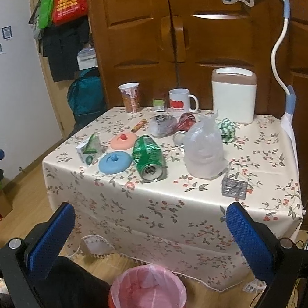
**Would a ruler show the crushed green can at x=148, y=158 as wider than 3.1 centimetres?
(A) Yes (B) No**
(A) Yes

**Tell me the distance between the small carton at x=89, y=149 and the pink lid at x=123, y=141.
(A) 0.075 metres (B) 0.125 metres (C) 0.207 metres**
(B) 0.125 metres

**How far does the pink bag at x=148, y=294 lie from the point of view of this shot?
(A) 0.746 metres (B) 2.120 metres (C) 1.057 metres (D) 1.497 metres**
(A) 0.746 metres

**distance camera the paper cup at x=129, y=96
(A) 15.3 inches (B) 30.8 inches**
(B) 30.8 inches

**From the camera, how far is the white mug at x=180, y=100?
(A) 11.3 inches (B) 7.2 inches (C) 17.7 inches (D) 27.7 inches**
(D) 27.7 inches

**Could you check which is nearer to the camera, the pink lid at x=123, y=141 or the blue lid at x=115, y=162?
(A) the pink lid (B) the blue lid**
(B) the blue lid

